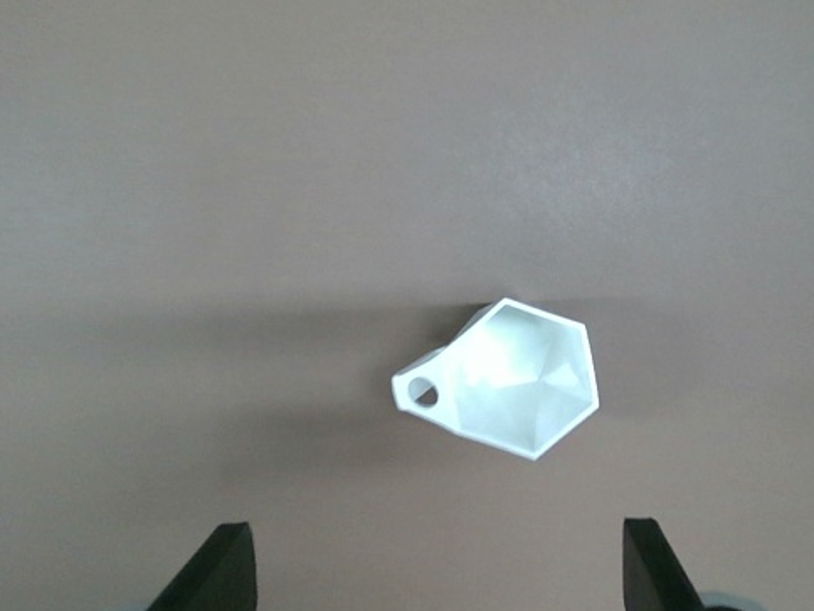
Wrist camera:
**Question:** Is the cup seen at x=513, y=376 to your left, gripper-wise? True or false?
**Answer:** false

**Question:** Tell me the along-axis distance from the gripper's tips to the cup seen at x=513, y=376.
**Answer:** ~25.1 cm

